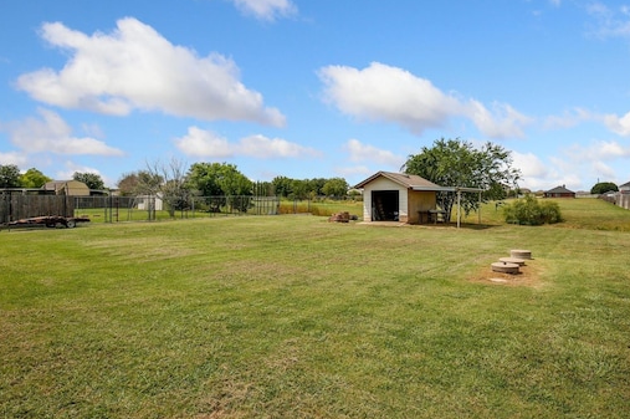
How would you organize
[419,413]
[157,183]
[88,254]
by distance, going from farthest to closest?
[157,183] > [88,254] > [419,413]

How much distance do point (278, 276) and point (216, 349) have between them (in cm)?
383

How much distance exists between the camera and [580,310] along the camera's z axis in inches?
232

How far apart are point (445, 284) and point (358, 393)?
14.8ft

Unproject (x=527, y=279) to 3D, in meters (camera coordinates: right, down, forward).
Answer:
(4.26, 1.40, 8.07)

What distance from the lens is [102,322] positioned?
5.57m

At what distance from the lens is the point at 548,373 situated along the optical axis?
3.93m

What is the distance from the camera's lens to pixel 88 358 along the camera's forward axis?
4.45 metres

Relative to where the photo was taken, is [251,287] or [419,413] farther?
[251,287]

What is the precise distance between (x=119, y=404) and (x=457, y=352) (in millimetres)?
3228

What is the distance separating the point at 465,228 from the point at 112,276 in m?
18.1

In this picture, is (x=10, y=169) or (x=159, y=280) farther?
(x=10, y=169)

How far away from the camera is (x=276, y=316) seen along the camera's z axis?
572 cm

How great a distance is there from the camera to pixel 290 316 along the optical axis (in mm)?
5718

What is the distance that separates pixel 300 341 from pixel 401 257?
21.4ft

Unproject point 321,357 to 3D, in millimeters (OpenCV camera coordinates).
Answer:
(74, 1529, 4354)

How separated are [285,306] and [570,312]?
13.6ft

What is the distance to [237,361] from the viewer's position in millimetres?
4291

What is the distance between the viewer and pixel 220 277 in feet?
27.3

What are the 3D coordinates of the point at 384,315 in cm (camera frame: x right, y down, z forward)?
(97, 146, 571)

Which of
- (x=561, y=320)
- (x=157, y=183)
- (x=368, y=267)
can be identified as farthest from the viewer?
(x=157, y=183)

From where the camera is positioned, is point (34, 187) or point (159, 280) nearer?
point (159, 280)

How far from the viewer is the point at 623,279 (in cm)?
805
